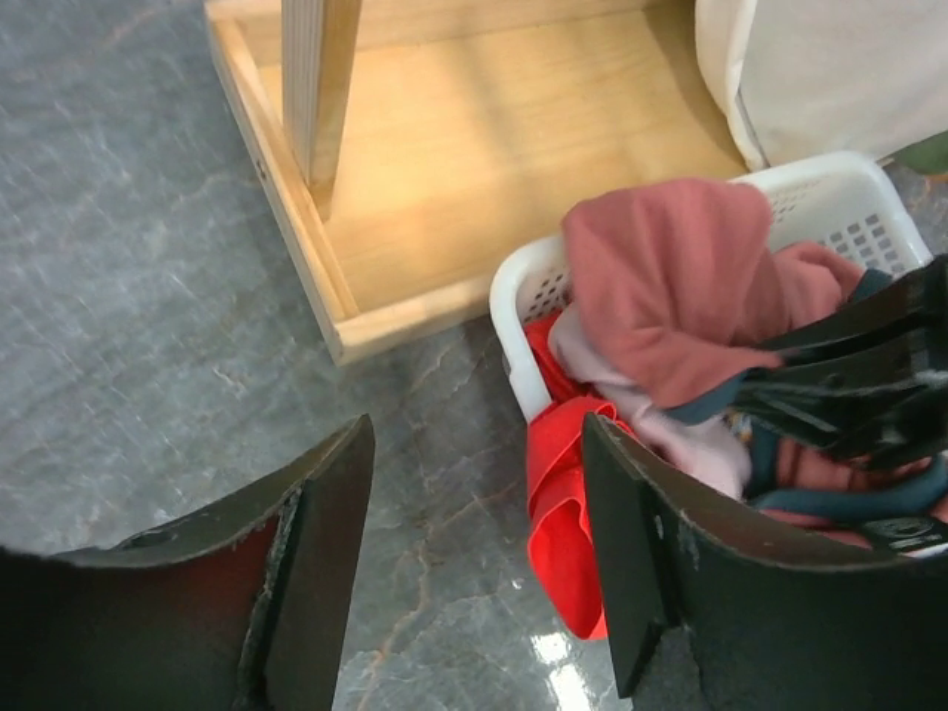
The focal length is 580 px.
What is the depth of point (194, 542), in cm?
7.3
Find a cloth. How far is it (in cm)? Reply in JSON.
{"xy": [679, 282], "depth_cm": 30.8}
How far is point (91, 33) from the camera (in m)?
0.380
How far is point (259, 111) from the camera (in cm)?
34.7
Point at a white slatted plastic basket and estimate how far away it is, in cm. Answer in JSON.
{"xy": [837, 200], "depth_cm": 44.4}
